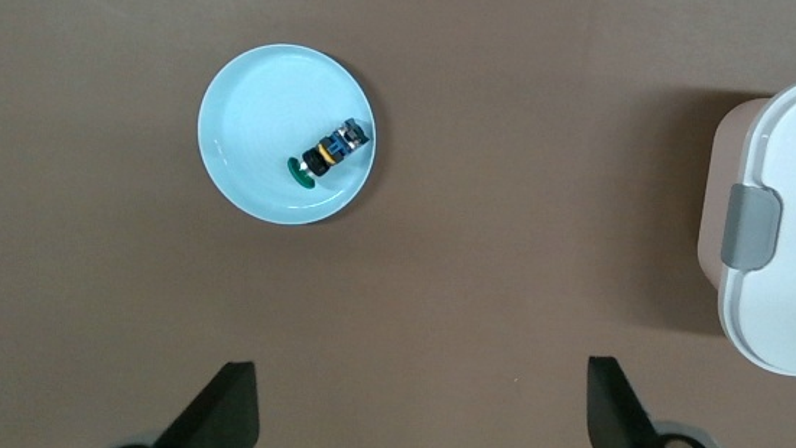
the blue plate width estimate: 18 cm
the blue plate camera distance: 58 cm
